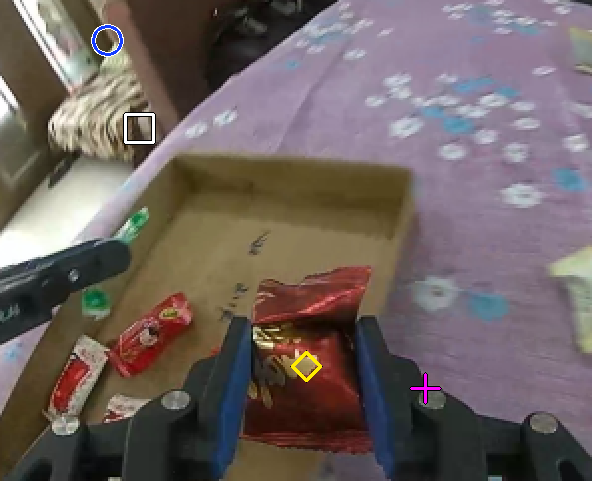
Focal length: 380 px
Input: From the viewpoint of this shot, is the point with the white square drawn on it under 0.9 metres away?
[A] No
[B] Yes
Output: A
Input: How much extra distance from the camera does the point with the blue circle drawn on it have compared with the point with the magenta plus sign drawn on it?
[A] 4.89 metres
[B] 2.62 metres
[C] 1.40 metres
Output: B
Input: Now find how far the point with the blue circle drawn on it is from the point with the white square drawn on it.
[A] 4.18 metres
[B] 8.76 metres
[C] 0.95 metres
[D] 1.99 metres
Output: D
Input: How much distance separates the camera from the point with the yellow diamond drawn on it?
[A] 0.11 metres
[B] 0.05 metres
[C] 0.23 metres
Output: A
